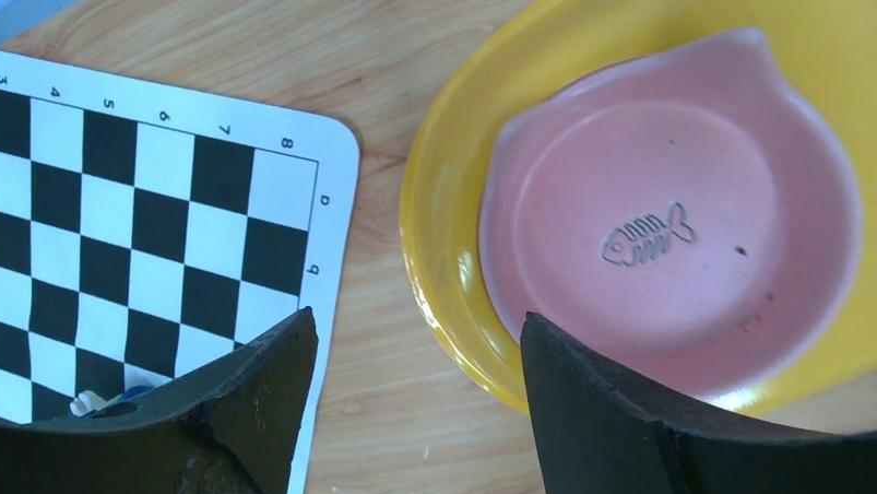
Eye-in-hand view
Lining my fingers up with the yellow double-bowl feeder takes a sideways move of 6.2cm right.
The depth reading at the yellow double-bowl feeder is 20.5cm.
